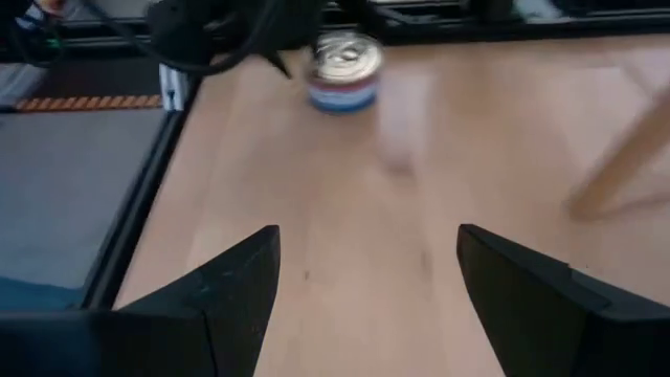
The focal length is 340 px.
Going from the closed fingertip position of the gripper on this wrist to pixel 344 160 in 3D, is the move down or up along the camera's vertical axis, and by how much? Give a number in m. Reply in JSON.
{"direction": "up", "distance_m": 0.044}

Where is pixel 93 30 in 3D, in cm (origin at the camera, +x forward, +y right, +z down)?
(44.3, -31.5, -20.7)

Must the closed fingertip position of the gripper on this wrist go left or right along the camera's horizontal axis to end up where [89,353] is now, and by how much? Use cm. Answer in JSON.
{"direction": "left", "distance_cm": 3.7}

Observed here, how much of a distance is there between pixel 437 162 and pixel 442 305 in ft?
0.427

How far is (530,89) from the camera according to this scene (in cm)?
36.3

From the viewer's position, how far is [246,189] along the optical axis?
0.309 metres

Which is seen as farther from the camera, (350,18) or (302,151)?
(350,18)

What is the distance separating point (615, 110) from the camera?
33.6 centimetres

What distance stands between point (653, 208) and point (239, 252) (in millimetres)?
335

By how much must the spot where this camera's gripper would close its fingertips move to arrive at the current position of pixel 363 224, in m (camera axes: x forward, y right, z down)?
(0.170, 0.014, 0.011)

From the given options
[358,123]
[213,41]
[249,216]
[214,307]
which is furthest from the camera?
[358,123]

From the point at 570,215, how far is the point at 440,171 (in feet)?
0.352

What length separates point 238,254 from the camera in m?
0.083

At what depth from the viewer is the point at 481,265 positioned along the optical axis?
3.62 inches

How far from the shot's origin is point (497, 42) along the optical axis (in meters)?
0.418

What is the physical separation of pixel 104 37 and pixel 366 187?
1.350 ft

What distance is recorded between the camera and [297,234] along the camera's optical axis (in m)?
0.278

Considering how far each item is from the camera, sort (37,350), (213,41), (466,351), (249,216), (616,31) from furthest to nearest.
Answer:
(616,31) → (249,216) → (213,41) → (466,351) → (37,350)

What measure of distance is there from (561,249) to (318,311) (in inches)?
7.40

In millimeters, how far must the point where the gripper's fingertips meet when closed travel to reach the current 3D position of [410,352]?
148

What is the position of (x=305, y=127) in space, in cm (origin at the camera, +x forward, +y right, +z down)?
(35.1, -3.0, -6.3)

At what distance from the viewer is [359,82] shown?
330 millimetres

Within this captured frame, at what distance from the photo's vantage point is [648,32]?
1.333 ft

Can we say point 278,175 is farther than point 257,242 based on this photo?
Yes

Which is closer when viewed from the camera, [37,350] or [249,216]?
[37,350]

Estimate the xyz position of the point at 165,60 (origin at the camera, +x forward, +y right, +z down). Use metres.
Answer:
(0.245, -0.122, -0.093)

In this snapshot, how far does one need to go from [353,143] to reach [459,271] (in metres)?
0.152
